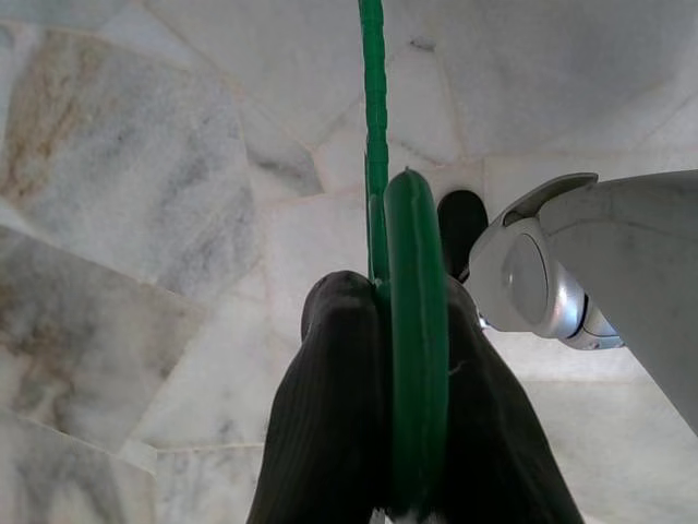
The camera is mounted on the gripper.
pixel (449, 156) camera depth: 0.590 m.
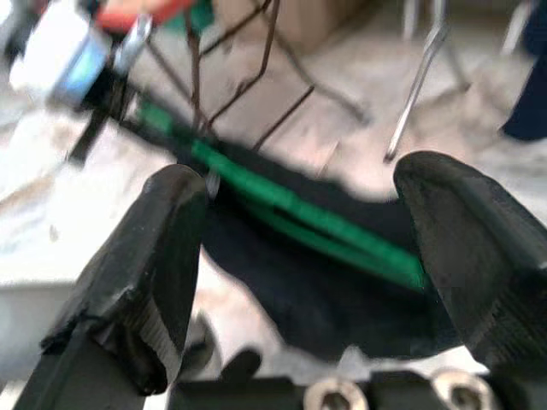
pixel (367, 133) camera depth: 0.968 m.
